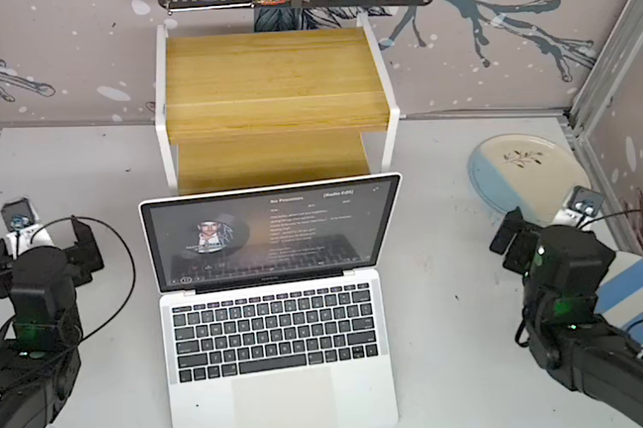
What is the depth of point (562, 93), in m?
1.268
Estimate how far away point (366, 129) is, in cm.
76.9
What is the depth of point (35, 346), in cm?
68.0
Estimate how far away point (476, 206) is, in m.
1.109
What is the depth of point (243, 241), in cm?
77.5
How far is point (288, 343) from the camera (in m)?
0.851
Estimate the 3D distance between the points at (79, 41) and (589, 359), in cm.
93.0
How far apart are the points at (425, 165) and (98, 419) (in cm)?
71.3
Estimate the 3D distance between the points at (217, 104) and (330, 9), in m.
0.434
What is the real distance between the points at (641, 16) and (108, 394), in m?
1.060
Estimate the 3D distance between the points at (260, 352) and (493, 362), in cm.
35.0
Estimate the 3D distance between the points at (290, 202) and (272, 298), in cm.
19.0
